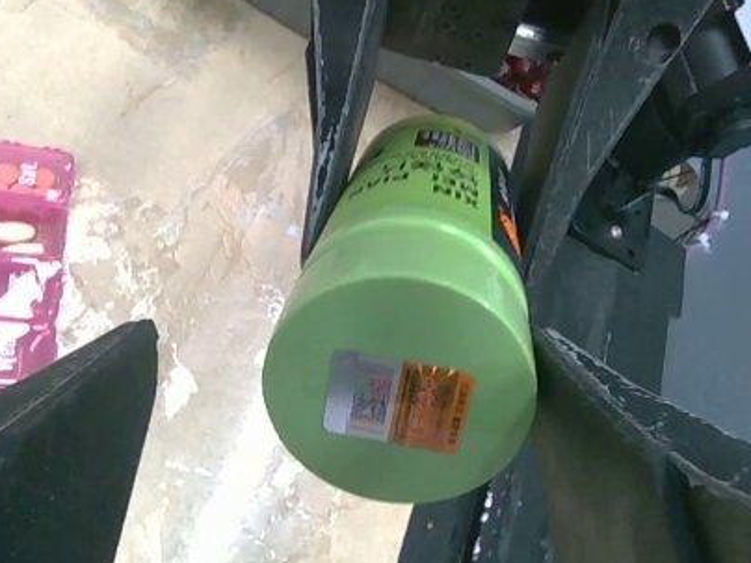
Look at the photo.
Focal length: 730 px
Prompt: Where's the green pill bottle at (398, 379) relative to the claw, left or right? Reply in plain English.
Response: Right for the green pill bottle.

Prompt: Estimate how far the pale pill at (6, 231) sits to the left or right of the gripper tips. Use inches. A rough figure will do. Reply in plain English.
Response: 6in left to line up with the pale pill at (6, 231).

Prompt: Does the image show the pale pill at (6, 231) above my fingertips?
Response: Yes.

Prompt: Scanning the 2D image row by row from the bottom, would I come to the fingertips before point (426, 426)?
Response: No.

